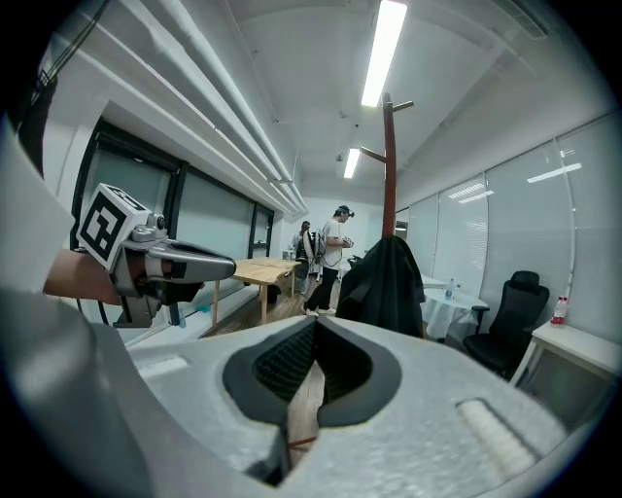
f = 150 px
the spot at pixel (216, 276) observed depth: 0.16 m
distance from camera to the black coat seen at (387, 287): 0.31 m
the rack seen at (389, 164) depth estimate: 0.39 m
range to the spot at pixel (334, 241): 2.06 m
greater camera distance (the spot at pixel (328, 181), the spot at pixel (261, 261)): the spot at pixel (328, 181)
